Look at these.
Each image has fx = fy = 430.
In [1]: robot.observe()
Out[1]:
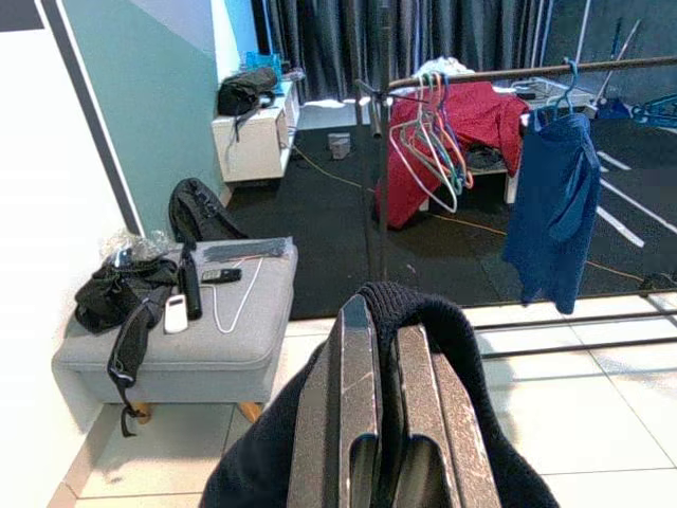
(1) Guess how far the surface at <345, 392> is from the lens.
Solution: It's roughly 7.1 cm from the lens.
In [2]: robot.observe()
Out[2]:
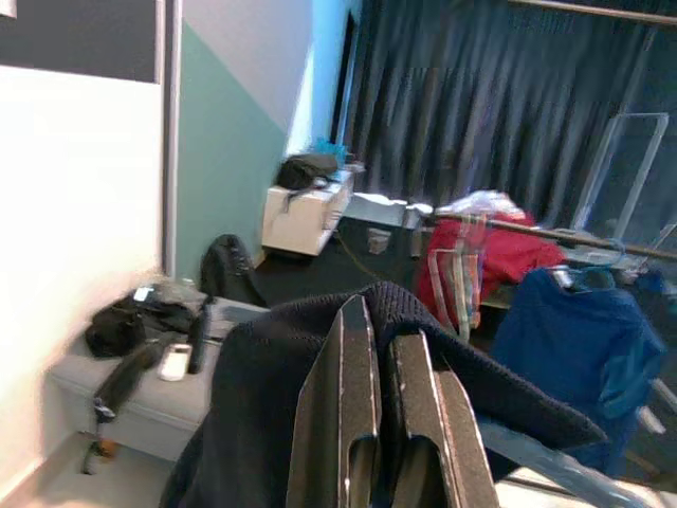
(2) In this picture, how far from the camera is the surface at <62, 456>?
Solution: That's 103.3 cm.
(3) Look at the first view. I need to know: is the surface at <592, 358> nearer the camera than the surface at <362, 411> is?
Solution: No
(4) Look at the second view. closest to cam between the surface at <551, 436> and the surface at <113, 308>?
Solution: The surface at <551, 436> sits closer.
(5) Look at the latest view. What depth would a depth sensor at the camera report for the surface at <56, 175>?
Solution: Approximately 89.8 cm.
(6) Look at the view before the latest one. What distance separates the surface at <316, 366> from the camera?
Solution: About 8.0 cm.
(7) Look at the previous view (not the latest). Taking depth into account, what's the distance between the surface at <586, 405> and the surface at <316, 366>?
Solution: It's about 133.6 cm.
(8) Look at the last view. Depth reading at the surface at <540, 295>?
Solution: That's 100.2 cm.
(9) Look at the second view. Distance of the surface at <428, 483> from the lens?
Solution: 6.3 cm, roughly.
